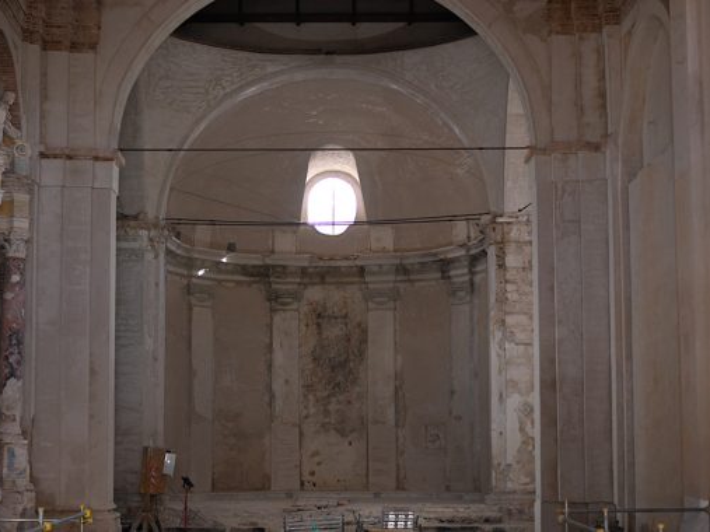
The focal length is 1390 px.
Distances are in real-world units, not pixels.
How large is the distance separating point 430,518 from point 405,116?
864 centimetres

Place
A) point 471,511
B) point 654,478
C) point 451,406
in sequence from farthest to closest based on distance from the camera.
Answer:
point 451,406 → point 471,511 → point 654,478

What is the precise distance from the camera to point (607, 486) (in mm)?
19566

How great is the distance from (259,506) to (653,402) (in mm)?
11567

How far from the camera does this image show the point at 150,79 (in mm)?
26153

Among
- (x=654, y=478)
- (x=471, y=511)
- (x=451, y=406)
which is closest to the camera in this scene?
(x=654, y=478)

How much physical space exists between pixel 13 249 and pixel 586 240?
320 inches

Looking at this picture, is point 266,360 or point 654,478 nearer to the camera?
point 654,478

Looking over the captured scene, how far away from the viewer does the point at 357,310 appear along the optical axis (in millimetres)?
31519

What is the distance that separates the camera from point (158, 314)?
26093 millimetres

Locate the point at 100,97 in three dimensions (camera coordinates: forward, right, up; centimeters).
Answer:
(2036, -375, 248)

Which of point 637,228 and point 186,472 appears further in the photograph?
point 186,472

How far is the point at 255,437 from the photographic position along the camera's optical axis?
3074cm

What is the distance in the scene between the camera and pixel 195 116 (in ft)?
87.0

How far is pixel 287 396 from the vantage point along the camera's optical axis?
31.0 m

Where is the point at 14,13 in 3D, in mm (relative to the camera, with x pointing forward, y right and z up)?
(19218, -4732, 3515)

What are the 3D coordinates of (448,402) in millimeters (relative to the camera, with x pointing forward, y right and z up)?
(30390, 2054, -2990)

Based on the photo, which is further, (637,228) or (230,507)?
(230,507)

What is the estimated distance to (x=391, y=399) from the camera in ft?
101

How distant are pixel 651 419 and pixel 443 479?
12.7 metres

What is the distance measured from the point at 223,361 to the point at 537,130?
12485 mm

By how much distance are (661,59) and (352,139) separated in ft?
41.5

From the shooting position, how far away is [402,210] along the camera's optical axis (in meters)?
30.7
